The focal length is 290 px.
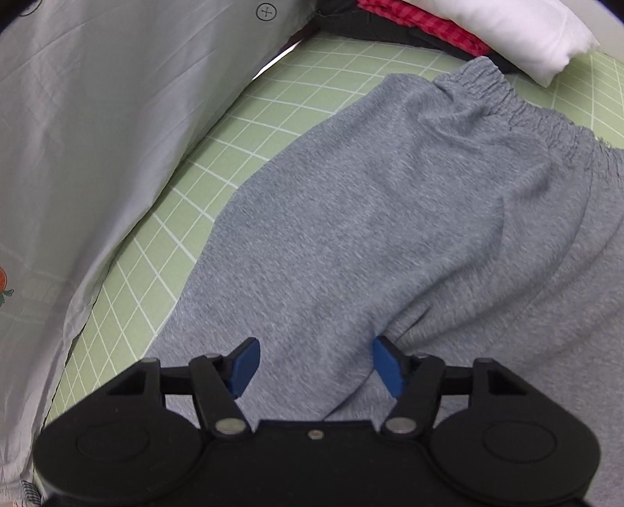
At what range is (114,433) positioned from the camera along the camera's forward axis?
0.144 feet

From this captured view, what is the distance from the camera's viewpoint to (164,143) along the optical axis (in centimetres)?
25.4

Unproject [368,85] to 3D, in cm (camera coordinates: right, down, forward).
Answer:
(5.1, -18.7, 24.8)

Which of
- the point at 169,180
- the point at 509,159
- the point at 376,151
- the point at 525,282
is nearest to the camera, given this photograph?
the point at 525,282

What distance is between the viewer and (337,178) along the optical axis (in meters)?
0.193

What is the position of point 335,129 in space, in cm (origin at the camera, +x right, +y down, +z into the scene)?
(1.4, -11.3, 21.1)

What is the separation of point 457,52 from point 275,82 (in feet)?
0.723

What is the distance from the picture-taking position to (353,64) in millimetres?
272

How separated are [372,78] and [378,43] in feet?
0.305

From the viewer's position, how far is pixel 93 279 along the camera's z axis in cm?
27.1

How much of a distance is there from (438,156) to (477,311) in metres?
0.115

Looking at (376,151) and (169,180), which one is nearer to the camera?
(376,151)

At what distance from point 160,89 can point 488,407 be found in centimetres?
33.2

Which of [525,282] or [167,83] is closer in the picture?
[525,282]

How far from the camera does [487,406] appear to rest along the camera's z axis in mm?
56

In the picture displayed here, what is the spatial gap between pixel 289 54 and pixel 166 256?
325 millimetres

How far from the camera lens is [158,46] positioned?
0.179m

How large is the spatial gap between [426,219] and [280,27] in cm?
31.9

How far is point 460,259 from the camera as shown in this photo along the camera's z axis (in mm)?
141

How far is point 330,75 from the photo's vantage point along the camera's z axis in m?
0.276

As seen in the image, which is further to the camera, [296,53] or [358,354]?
[296,53]

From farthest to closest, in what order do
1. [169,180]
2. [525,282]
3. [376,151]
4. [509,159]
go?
1. [169,180]
2. [376,151]
3. [509,159]
4. [525,282]

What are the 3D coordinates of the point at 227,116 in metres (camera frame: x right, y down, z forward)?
(-0.111, -0.191, 0.309)
